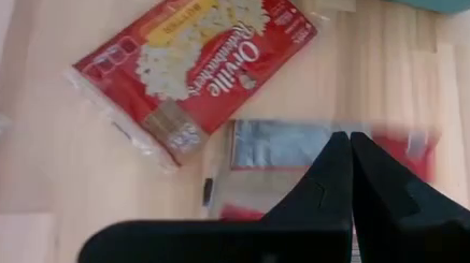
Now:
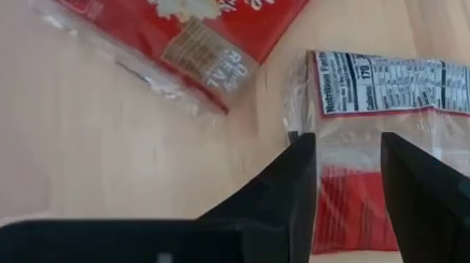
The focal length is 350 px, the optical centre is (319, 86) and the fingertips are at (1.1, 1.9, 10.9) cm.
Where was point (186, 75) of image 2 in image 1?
[157, 138]
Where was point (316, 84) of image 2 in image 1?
[231, 146]
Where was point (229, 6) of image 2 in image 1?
[195, 92]
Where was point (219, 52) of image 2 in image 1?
[182, 124]
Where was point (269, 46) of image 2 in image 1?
[218, 123]
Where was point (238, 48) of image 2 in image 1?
[195, 123]
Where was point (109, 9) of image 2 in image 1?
[114, 85]
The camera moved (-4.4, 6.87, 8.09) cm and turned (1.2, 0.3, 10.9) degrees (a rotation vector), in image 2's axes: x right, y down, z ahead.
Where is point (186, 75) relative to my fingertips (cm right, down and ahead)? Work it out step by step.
In image 1: (157, 138)
Lens distortion: small
With the camera's turn undone = (157, 138) rotated by (-1.2, -0.3, -10.9) degrees = (168, 176)
Shift in y = 176 − 75 = 101 px
Pixels from centre = 176 − 86 = 90 px
Depth = (focal length × move down − pixels from centre × move ahead) / shift = (350 × 6.87 − 90 × 8.09) / 101 = (2404.5 − 728.1) / 101 = 1676.4 / 101 = 16.6 cm
Right of the camera = (x − centre x) × depth / focal length = (186 − 319) × 16.6 / 350 = -6.3 cm
Down from the camera = (y − centre y) × depth / focal length = (75 − 86) × 16.6 / 350 = -0.5 cm
Offset = (right, down, depth) − fingertips = (-6.3, -0.5, 16.6) − (1.1, 1.9, 10.9) = (-7.4, -2.4, 5.7) cm
Between the fingers? no
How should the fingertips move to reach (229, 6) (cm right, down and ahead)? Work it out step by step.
In image 1: (195, 92)
Lens distortion: small
With the camera's turn undone = (195, 92) rotated by (-1.2, -0.3, -10.9) degrees = (197, 123)
Shift in y = 123 − 6 = 117 px
Pixels from centre = 123 − 86 = 37 px
Depth = (focal length × move down − pixels from centre × move ahead) / shift = (350 × 6.87 − 37 × 8.09) / 117 = (2404.5 − 299.33) / 117 = 2105.17 / 117 = 18.0 cm
Right of the camera = (x − centre x) × depth / focal length = (229 − 319) × 18.0 / 350 = -4.6 cm
Down from the camera = (y − centre y) × depth / focal length = (6 − 86) × 18.0 / 350 = -4.1 cm
Offset = (right, down, depth) − fingertips = (-4.6, -4.1, 18.0) − (1.1, 1.9, 10.9) = (-5.7, -6.0, 7.1) cm
Between the fingers? no
